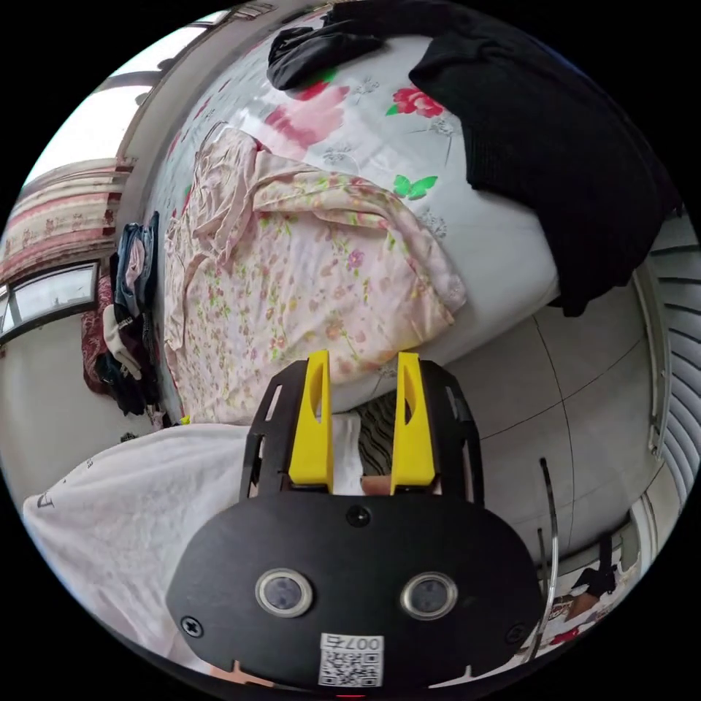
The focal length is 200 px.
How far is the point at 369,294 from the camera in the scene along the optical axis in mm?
150

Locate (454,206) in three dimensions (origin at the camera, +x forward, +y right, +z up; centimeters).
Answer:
(11.1, 7.3, 10.8)

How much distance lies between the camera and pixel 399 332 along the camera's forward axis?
13.4cm

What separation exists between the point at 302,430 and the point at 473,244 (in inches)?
6.02

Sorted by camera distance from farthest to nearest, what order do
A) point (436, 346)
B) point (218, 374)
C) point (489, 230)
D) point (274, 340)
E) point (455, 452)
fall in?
point (218, 374)
point (274, 340)
point (436, 346)
point (489, 230)
point (455, 452)

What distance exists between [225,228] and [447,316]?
0.968 ft

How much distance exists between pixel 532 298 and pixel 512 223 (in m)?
0.055

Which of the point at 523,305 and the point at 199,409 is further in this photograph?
the point at 199,409

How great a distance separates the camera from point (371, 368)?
6.58 inches

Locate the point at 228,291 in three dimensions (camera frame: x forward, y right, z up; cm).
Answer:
(25.9, -18.0, 9.7)

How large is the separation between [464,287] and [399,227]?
0.194ft

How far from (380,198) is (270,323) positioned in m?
0.171

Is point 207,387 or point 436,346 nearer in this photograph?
point 436,346

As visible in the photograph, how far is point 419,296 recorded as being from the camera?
0.120 meters

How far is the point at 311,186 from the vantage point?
0.452 feet

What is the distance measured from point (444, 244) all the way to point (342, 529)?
16.2cm

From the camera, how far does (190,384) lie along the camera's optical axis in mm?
433

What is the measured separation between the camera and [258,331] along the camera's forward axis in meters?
0.238

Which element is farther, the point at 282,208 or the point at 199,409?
the point at 199,409

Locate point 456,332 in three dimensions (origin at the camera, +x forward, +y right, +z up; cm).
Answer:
(14.4, 8.0, 2.0)

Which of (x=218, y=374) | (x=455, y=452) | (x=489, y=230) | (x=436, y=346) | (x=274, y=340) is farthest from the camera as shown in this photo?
(x=218, y=374)

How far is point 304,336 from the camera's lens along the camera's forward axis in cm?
19.9

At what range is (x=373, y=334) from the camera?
0.153 metres
